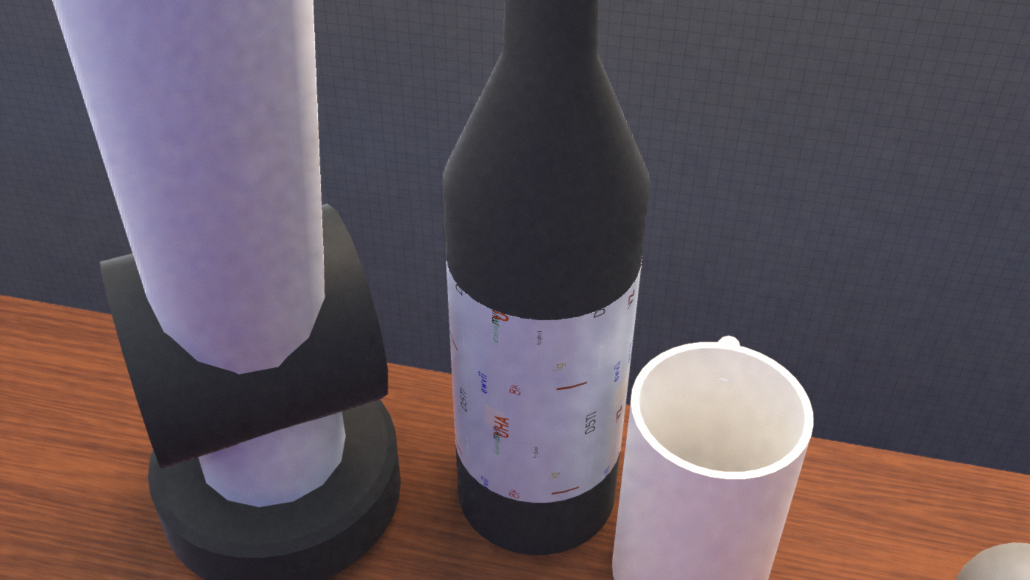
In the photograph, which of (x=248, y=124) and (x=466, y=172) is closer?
(x=248, y=124)

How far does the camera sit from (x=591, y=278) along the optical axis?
38.3cm

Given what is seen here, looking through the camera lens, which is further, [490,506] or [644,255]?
[644,255]

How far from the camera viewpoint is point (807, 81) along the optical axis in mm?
656

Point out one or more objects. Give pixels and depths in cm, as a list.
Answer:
- mug [716, 431]: 47.0 cm

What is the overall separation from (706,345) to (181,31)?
10.07 inches

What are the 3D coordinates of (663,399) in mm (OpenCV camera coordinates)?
(62, 46, 451)

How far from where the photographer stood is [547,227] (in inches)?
14.40

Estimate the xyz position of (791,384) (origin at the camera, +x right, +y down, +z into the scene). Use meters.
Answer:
(0.108, 0.037, 0.423)

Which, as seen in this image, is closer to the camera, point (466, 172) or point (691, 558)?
point (466, 172)

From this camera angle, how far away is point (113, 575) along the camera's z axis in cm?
48.5

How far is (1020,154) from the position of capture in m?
0.656

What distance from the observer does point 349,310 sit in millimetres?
416

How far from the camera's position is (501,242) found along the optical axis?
372mm

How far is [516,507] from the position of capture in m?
0.471

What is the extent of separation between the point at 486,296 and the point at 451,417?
174mm

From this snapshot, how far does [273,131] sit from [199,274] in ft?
0.226

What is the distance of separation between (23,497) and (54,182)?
1.369 ft
